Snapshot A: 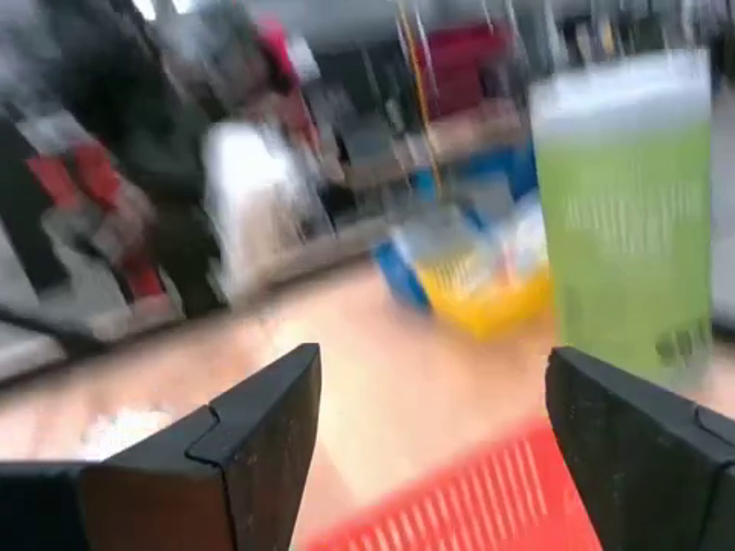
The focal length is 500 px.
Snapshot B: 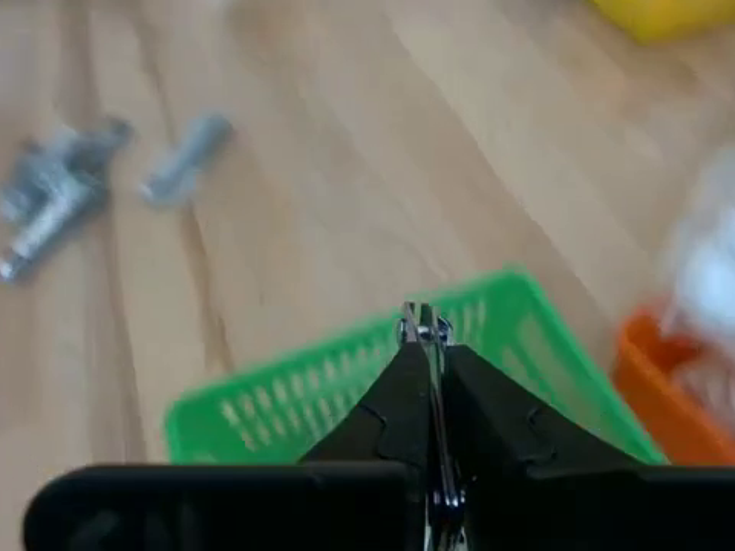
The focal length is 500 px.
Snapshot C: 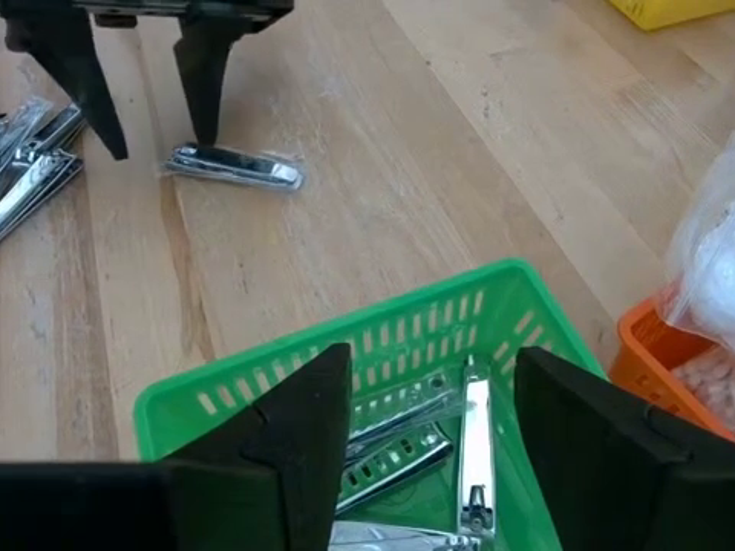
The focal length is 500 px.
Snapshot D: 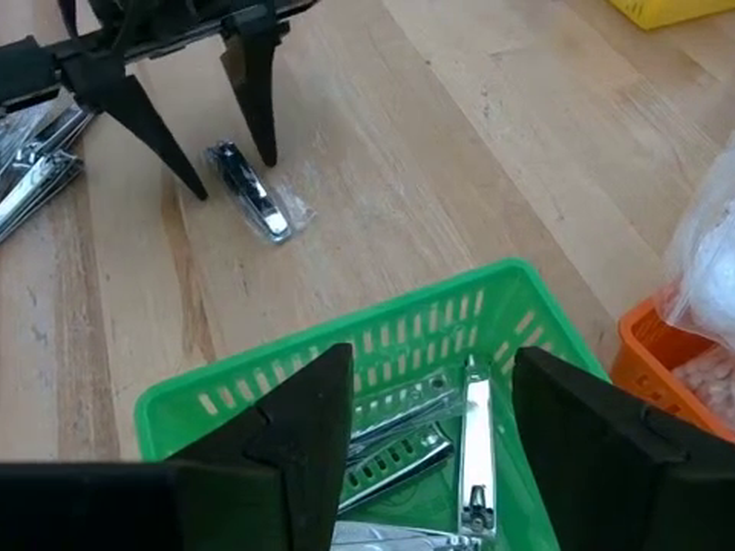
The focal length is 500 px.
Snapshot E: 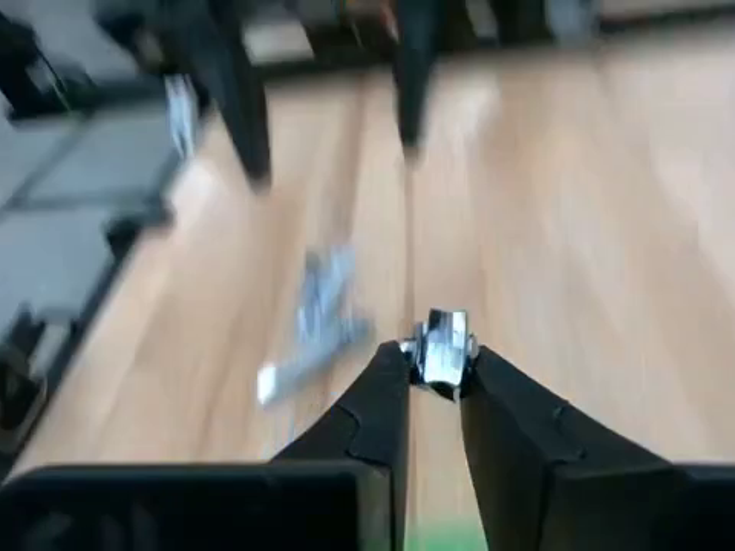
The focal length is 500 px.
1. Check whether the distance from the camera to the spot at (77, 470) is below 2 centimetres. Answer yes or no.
no
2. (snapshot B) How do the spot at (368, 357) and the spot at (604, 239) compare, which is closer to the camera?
the spot at (368, 357)
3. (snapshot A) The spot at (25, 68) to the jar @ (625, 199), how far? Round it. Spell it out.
thirty-five centimetres
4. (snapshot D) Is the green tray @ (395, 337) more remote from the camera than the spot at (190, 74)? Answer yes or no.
no
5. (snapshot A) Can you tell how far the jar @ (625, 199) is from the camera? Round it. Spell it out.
twenty-nine centimetres
